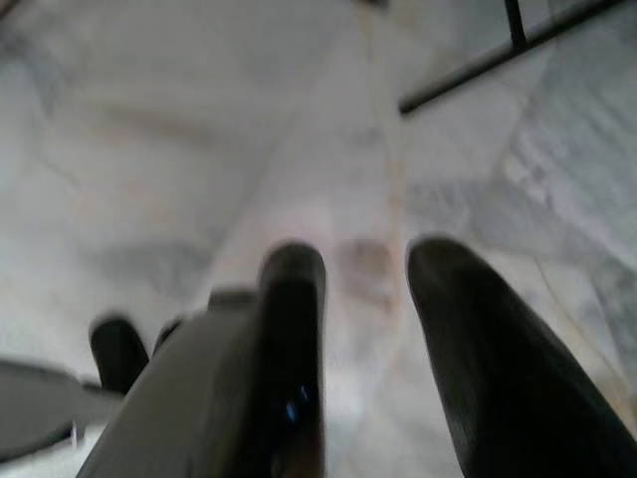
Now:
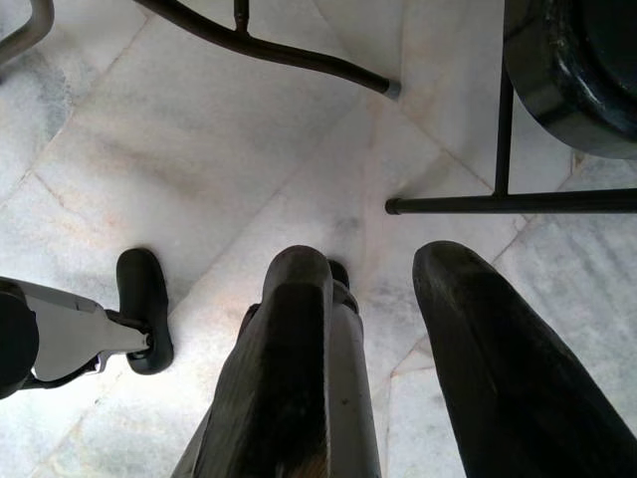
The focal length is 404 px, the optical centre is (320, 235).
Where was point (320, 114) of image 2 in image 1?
[315, 36]
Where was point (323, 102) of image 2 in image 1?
[315, 25]
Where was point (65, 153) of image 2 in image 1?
[66, 129]
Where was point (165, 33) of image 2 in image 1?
out of view
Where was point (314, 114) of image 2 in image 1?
[309, 38]
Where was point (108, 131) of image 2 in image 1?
[108, 98]
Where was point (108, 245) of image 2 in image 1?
[132, 211]
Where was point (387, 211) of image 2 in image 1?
[402, 111]
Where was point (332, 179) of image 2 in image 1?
[341, 96]
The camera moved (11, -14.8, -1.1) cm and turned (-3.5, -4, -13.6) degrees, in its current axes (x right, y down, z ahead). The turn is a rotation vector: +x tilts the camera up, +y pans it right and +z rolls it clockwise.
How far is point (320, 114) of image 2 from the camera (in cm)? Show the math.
Same point in image 1: (315, 36)
Lens distortion: small
Corrected for the turn = (315, 36) rotated by (3.5, 4, 13.6) degrees = (395, 11)
Shift in y = 11 - 114 = -103 px
Pixels from centre = 11 - 235 = -224 px
Depth = (focal length × move down - pixels from centre × move ahead) / shift = (404 × (-14.8) - (-224) × (-1.1)) / (-103) = (-5979.2 - 246.4) / (-103) = -6225.6 / (-103) = 60.4 cm
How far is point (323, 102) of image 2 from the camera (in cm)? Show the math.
Same point in image 1: (315, 25)
Lens distortion: small
Corrected for the turn = (315, 25) rotated by (3.5, 4, 13.6) degrees = (398, 0)
Shift in y = 0 - 102 = -102 px
Pixels from centre = 0 - 235 = -235 px
Depth = (focal length × move down - pixels from centre × move ahead) / shift = (404 × (-14.8) - (-235) × (-1.1)) / (-102) = (-5979.2 - 258.5) / (-102) = -6237.7 / (-102) = 61.2 cm
